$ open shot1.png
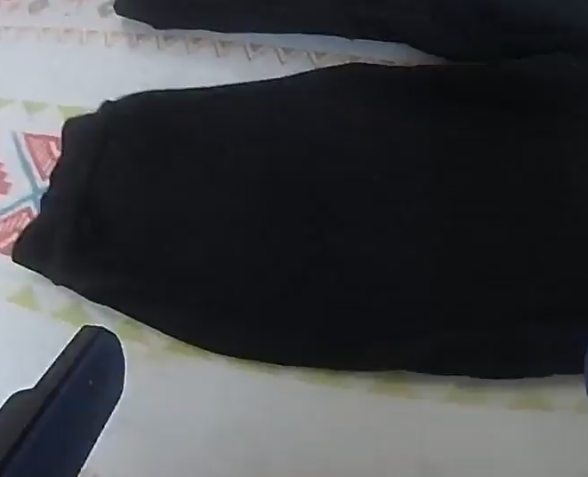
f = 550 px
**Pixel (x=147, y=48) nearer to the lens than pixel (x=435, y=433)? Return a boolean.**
False

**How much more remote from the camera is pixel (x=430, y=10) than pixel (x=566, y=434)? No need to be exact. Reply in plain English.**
The gap is 10 centimeters.

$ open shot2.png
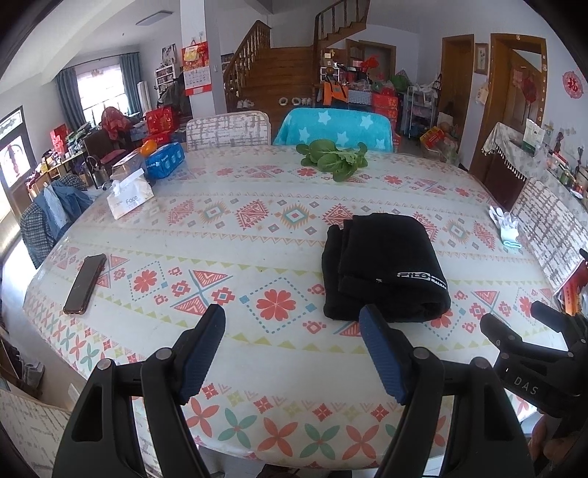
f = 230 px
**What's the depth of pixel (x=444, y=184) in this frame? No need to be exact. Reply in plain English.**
The depth is 57 centimeters.

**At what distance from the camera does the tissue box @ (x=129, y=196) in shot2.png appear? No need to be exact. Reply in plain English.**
It's about 49 centimeters away.

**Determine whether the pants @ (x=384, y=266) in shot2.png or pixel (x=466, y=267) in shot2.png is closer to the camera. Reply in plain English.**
the pants @ (x=384, y=266) in shot2.png

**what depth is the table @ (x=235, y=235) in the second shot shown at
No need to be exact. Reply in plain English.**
Estimated at 42 centimeters.

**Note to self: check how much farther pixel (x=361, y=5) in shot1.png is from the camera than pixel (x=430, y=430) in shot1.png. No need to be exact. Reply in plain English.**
About 10 centimeters.

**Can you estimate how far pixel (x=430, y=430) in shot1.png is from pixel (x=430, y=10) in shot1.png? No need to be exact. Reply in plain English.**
Somewhere around 24 centimeters.

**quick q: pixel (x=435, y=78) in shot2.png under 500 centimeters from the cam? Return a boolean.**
True

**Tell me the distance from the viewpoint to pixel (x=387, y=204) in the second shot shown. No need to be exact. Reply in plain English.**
I'd estimate 48 centimeters.

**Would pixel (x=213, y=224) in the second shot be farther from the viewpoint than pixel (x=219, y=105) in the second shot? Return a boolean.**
False

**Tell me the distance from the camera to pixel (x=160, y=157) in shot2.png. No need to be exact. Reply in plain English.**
Roughly 61 centimeters from the viewpoint.

